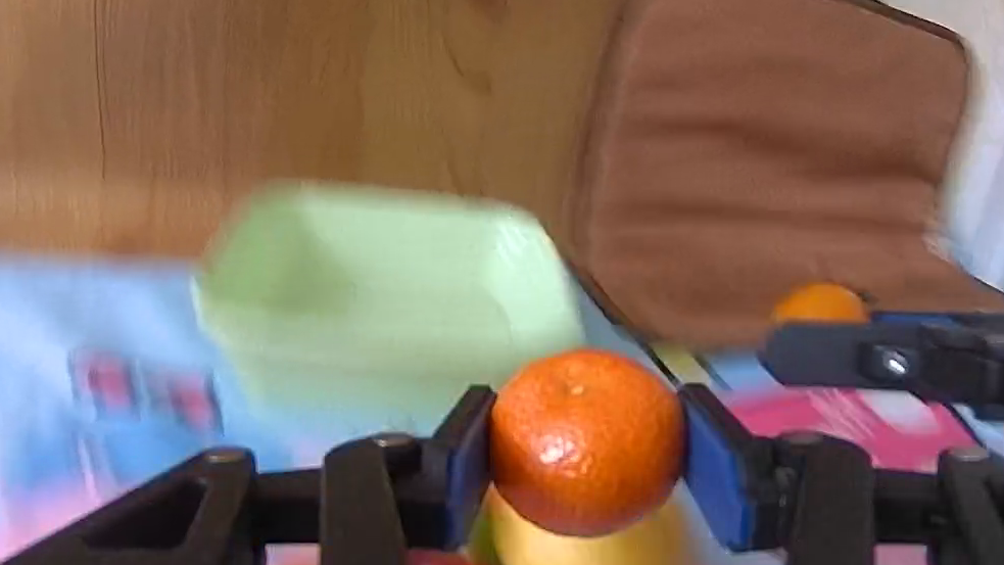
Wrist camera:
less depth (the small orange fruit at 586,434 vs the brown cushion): The small orange fruit.
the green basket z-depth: 435 millimetres.
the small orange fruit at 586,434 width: 34 millimetres.
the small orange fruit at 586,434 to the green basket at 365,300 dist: 340 millimetres.
